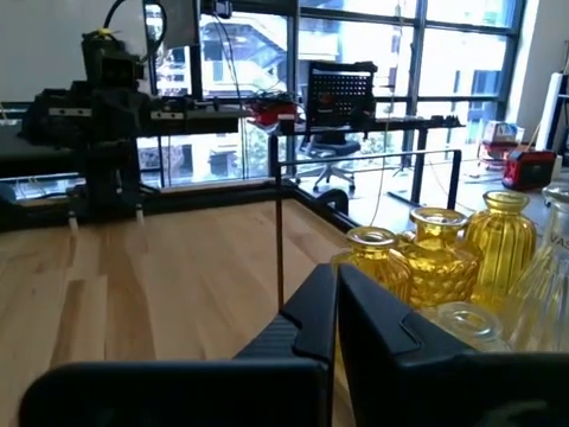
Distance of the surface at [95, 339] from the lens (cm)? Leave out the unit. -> 38.5
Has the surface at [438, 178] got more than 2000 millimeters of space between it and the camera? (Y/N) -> Y
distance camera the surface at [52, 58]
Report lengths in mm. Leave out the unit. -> 2330
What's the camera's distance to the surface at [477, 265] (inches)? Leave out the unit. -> 11.1
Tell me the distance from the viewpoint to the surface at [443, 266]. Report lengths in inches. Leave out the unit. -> 10.9
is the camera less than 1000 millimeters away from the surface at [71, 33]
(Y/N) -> N
